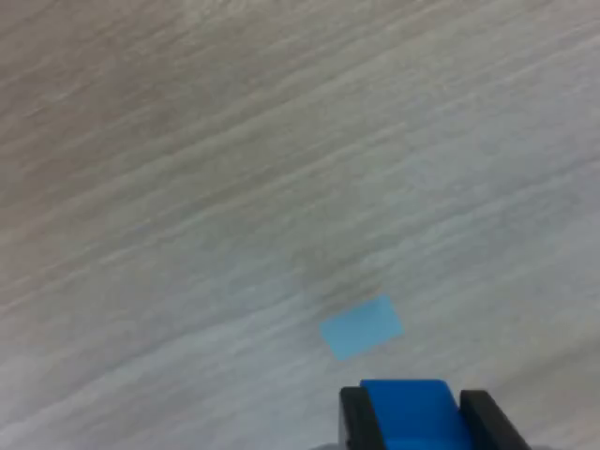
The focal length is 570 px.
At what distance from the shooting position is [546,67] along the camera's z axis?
17.6 centimetres

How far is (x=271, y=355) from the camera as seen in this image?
8.19 inches

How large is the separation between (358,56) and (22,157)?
0.103 metres

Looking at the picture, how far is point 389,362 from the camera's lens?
215 mm

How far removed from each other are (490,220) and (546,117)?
0.122 ft

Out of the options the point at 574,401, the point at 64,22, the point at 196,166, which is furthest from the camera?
the point at 574,401

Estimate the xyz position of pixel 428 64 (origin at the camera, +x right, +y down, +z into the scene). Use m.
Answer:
(0.039, -0.048, 0.172)

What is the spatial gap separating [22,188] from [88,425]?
0.302ft

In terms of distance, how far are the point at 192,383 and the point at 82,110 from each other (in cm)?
10.3

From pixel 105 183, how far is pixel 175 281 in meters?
0.040

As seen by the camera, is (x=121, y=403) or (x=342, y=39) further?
(x=121, y=403)

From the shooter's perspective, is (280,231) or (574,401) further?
(574,401)

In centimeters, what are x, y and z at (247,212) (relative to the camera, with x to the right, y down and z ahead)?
(-1.7, -0.5, 18.4)

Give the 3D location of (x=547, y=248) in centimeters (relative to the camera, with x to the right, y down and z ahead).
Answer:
(8.7, 0.8, 20.2)

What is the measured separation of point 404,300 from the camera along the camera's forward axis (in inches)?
8.06

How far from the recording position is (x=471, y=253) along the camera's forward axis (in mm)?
200

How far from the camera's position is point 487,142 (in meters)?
0.184

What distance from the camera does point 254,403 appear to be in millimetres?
216

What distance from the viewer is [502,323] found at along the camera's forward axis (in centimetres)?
21.4

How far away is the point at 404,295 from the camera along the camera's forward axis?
0.204 meters

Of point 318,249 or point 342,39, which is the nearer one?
point 342,39

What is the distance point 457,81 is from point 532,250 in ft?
0.224

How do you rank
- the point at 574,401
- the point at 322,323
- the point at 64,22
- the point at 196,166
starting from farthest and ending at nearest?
the point at 574,401 → the point at 322,323 → the point at 196,166 → the point at 64,22
